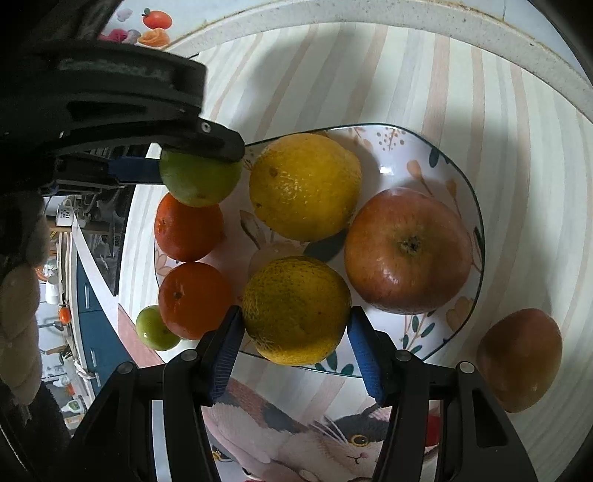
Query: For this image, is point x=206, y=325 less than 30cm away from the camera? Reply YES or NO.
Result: YES
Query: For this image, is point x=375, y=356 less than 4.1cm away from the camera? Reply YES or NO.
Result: NO
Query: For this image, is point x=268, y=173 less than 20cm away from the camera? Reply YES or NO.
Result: YES
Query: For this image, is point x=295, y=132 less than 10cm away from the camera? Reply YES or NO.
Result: NO
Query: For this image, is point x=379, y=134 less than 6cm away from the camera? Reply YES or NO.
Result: NO
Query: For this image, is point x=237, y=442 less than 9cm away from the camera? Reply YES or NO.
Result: NO
